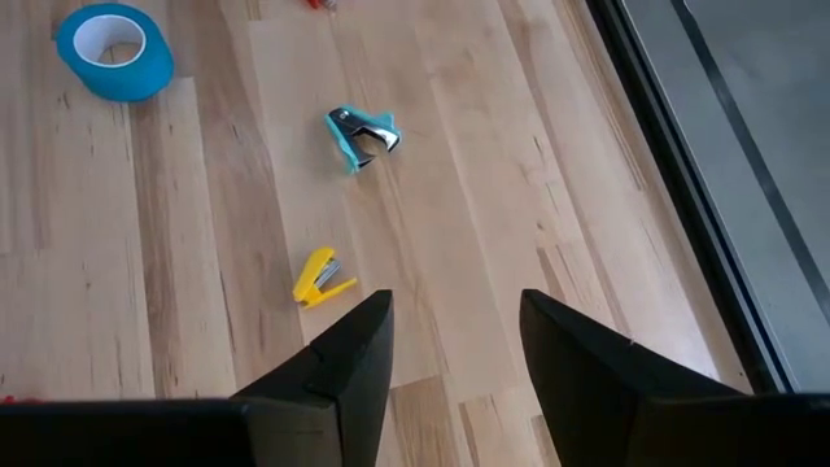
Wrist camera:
### Looking at this image, is the teal staple remover placed to the right or the left of the blue tape roll?
Right.

### Suppose the gripper extends 8 centimeters forward. Do the fingertips end up beyond the point level with the yellow stapler?
No.

### The blue tape roll is fixed in place; which horizontal direction should the yellow stapler be shifted to reach it?
Left.

### If the teal staple remover is your reference, is the yellow stapler up or down in this image?
Down.

